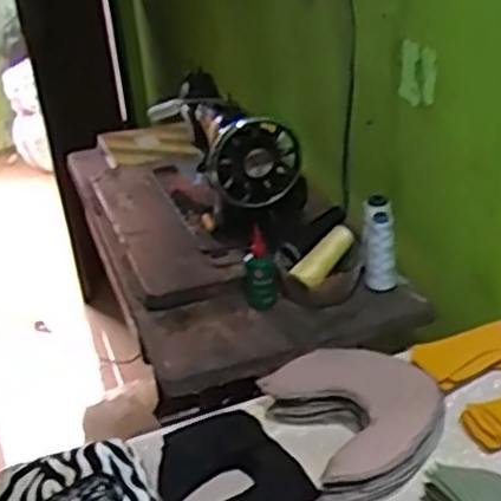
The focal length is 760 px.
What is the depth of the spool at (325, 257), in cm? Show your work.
Endpoints: (299, 281), (351, 231)
Real size ~ 10.3 cm
Size in the image = sqrt((351 - 299)**2 + (281 - 231)**2) = 72 px
Depth = focal length * real size / size in the image = 760 * 10.3 / 72 = 108.7 cm
